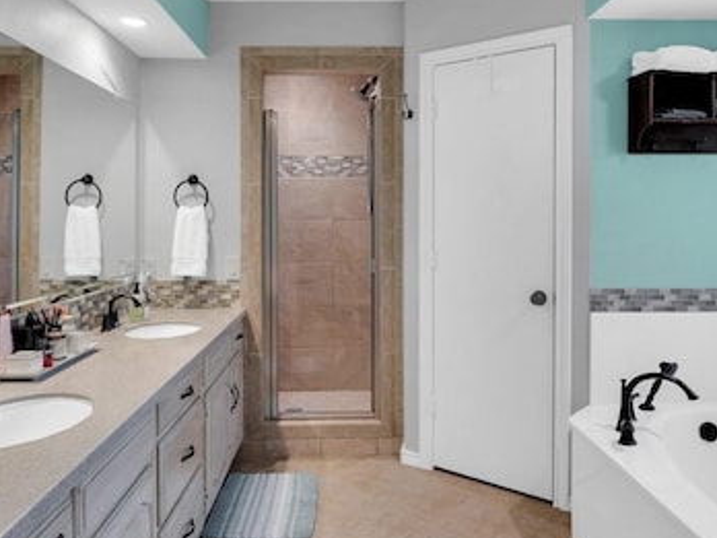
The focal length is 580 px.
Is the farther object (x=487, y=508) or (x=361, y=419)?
(x=361, y=419)

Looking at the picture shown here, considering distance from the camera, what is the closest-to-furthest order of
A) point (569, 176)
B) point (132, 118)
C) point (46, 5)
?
1. point (46, 5)
2. point (569, 176)
3. point (132, 118)

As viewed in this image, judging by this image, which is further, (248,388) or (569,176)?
(248,388)

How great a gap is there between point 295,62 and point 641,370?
230cm

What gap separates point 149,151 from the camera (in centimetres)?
314

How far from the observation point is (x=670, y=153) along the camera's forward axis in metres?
2.43

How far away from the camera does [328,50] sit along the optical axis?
3.09m

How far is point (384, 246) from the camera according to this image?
3123mm

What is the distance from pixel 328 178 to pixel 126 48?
1631mm

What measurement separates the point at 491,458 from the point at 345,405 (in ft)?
4.33

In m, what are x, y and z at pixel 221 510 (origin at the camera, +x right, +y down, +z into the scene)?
(-0.63, 1.09, 2.70)

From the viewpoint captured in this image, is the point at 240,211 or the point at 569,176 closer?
the point at 569,176

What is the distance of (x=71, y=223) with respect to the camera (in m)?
2.45

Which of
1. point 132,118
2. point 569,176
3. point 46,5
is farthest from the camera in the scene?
point 132,118

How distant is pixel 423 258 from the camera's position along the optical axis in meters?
2.97

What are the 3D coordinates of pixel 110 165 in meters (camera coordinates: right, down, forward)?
(-1.21, -0.51, 2.79)

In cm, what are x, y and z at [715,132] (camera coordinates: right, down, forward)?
(150, -58, 238)

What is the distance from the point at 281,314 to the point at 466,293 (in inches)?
68.4

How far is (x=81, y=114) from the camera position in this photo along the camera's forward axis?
8.15 ft

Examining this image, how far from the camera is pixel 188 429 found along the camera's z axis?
210 cm

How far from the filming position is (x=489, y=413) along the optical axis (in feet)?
9.42

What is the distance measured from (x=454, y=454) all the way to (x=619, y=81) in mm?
1950

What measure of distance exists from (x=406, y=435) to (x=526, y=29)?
2.14 metres
